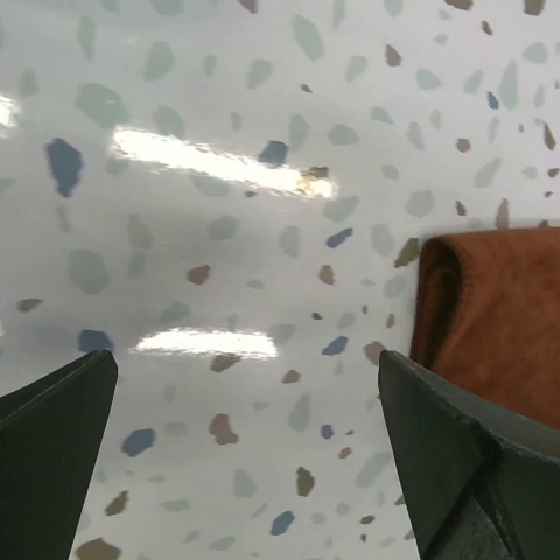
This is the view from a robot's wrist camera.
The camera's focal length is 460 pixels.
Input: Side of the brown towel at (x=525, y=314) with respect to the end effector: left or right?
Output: Right
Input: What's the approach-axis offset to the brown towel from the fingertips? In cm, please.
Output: 8.9 cm
